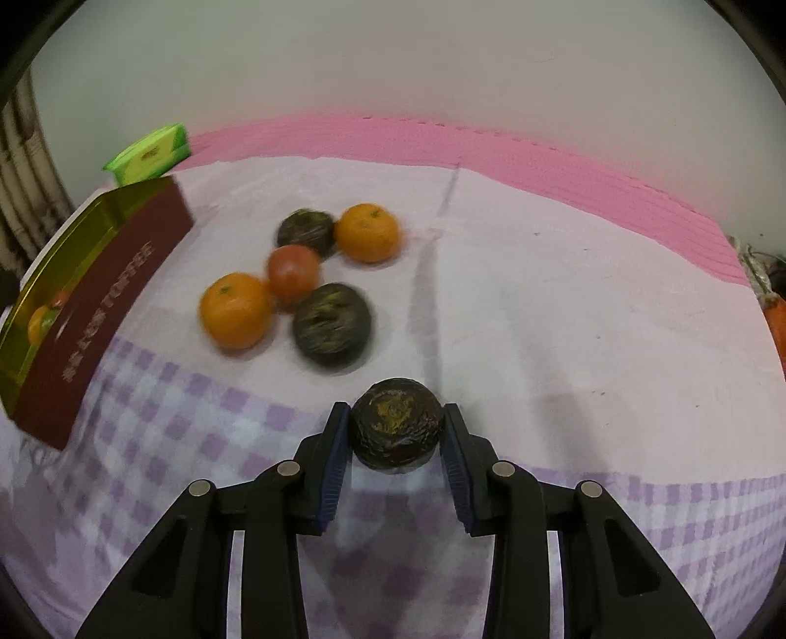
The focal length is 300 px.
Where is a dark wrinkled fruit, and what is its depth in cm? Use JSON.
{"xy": [397, 422], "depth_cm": 10.1}
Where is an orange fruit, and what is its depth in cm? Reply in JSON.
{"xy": [367, 231], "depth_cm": 16.0}
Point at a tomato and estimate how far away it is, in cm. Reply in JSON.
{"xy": [293, 265], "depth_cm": 14.4}
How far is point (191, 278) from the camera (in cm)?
17.5
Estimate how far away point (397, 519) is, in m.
0.101
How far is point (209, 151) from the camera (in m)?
0.330
